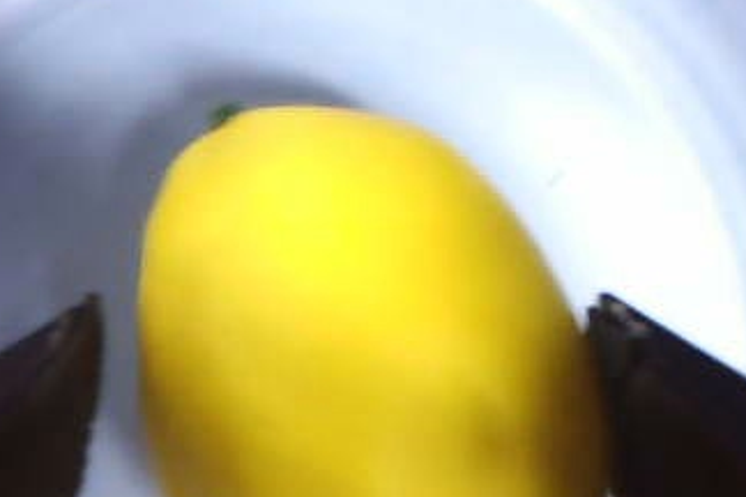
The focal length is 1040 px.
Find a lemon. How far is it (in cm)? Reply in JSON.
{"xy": [367, 383], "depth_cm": 9.9}
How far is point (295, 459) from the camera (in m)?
0.10
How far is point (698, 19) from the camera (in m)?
0.20
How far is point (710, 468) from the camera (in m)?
0.08
